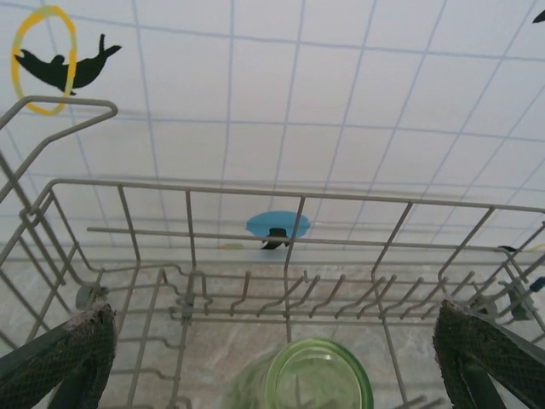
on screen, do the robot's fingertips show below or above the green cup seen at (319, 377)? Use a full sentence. In the picture, the robot's fingertips are above the green cup seen at (319, 377).
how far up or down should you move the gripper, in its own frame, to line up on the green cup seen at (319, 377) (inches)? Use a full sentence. The up/down offset of the green cup seen at (319, 377) from the tool axis, in the end effector's frame, is 3.9 inches down.
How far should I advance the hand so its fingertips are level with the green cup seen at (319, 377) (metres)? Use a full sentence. Depth-wise, along the approach, the green cup seen at (319, 377) lies in front of the fingers by 0.052 metres.
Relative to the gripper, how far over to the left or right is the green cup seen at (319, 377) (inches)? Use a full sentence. The lateral offset of the green cup seen at (319, 377) from the gripper fingertips is 1.0 inches right.
